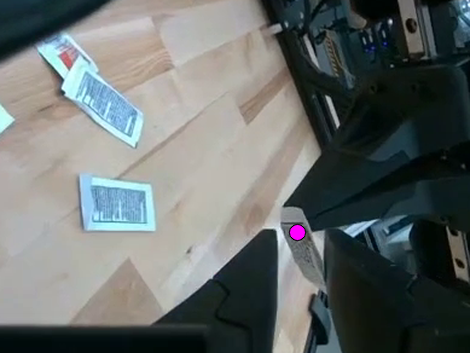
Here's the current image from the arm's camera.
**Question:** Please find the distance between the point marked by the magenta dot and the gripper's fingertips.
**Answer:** about 0.037 m

